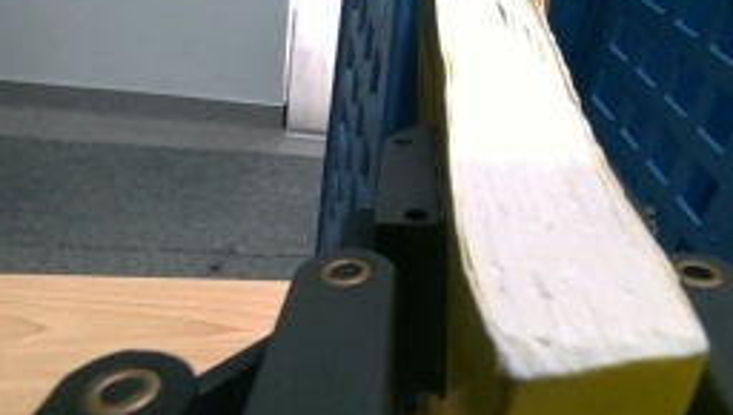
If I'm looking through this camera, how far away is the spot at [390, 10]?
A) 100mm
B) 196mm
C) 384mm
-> A
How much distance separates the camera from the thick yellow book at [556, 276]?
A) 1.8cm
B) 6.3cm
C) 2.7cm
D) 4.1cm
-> B
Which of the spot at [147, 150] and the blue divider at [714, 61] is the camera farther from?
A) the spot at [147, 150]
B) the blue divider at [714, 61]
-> A
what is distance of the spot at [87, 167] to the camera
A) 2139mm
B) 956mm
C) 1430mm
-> C
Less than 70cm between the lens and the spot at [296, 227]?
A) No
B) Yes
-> A
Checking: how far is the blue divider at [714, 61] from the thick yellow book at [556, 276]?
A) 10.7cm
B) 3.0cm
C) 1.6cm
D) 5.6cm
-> A
